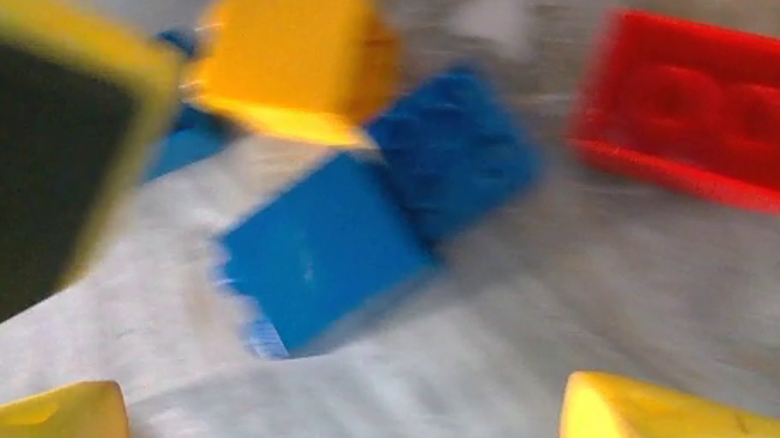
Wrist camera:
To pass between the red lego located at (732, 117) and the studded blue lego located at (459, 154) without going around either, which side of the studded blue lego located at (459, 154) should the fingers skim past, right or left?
right
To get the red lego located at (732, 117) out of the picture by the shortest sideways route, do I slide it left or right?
right
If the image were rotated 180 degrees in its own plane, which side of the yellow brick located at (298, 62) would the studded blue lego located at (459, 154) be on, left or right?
left
